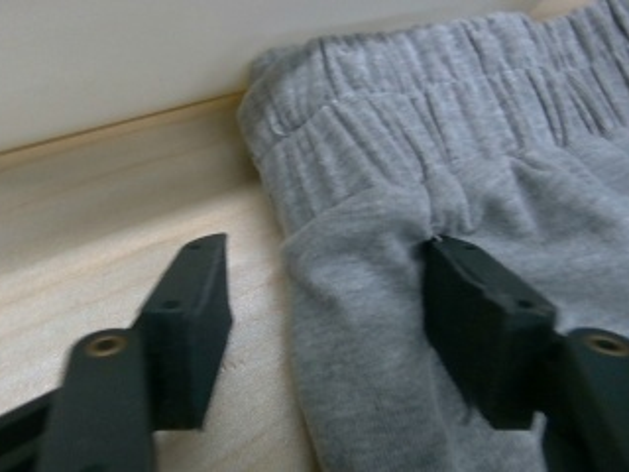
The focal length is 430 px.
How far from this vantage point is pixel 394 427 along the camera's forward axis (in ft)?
0.26

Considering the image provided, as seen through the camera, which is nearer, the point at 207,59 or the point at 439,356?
the point at 439,356

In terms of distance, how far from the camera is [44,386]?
3.63 inches

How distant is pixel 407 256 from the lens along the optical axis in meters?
0.09

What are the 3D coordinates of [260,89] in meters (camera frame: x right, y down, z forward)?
(-0.013, -0.035, 0.101)

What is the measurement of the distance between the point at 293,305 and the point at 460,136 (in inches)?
2.20

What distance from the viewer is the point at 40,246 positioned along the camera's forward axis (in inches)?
4.14

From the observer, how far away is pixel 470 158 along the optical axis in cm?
10.2

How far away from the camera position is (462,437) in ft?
0.27

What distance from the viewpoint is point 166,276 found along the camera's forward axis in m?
0.08

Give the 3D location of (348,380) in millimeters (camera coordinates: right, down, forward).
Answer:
(6, 27, 81)

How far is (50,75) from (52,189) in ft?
0.11

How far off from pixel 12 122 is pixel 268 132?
0.06 meters

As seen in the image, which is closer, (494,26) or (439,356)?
(439,356)

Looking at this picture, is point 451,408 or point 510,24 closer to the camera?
point 451,408

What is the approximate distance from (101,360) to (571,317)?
9.4cm

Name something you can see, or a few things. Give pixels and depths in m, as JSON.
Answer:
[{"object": "fabric", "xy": [468, 197], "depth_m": 0.097}]

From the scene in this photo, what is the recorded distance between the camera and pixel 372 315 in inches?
3.29
